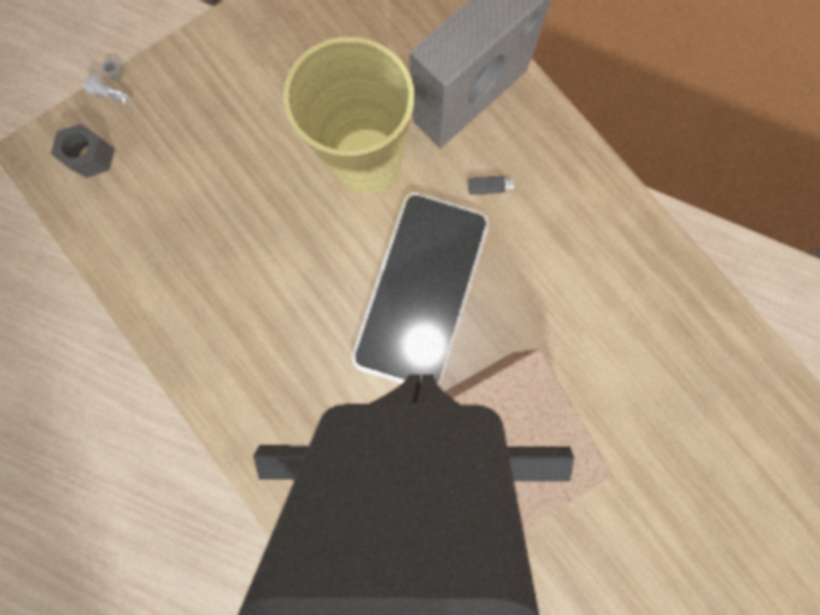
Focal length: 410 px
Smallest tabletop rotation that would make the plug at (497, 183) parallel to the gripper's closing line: 5 deg
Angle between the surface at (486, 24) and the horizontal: 0 deg
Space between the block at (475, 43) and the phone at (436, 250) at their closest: 4.5cm
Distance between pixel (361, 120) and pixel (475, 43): 10.6cm
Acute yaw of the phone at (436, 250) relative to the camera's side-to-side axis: 72 deg
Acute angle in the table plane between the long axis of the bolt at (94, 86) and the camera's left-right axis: 24 deg
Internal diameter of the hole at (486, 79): 3.9cm
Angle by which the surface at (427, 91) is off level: 90 deg
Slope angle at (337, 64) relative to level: 81 deg
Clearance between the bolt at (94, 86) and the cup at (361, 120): 16.3cm
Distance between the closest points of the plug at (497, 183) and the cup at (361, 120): 5.4cm
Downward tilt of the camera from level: 82 deg
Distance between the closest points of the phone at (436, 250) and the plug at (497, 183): 1.4cm
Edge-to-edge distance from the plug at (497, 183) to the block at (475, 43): 3.5cm
